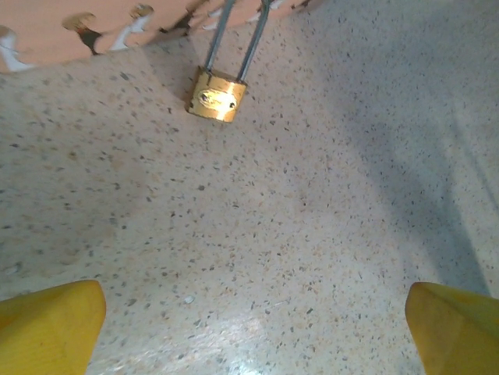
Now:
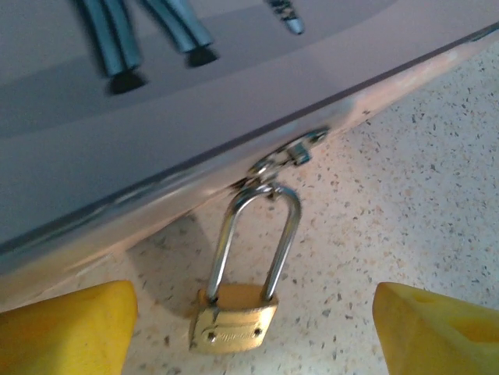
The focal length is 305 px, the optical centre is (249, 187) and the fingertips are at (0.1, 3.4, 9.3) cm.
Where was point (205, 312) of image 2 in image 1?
[203, 74]
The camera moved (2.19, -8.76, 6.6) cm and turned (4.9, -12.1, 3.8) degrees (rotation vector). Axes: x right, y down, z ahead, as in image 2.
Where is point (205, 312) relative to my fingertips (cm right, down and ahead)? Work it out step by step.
In image 1: (203, 74)
Lens distortion: small
Corrected for the turn = (203, 74) rotated by (-4.9, 12.1, -3.8) degrees = (262, 105)
Parallax in y = 105 − 312 = -207 px
Pixels from centre = 105 − 187 = -82 px
Depth = (focal length × move down − pixels from centre × move ahead) / parallax = (305 × (-8.76) − (-82) × 6.6) / (-207) = (-2671.8 − (-541.2)) / (-207) = -2130.6 / (-207) = 10.3 cm
Right of the camera = (x − centre x) × depth / focal length = (205 − 249) × 10.3 / 305 = -1.5 cm
Down from the camera = (y − centre y) × depth / focal length = (312 − 187) × 10.3 / 305 = 4.2 cm
Offset = (right, down, depth) − fingertips = (-1.5, 4.2, 10.3) − (0.1, 3.4, 9.3) = (-1.6, 0.8, 1.0) cm
Is that point where the fingertips would close? maybe
